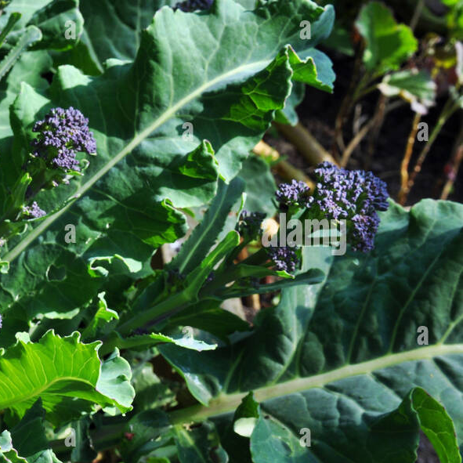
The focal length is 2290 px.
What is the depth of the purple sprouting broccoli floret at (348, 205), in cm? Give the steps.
Edge pixels: (369, 171), (350, 249)
Actual span ≈ 4.3 cm
Apparent span = √((369 - 350)² + (249 - 171)²) = 80 px
Depth = focal length · actual span / apparent span = 2290 · 4.3 / 80 = 123.1 cm
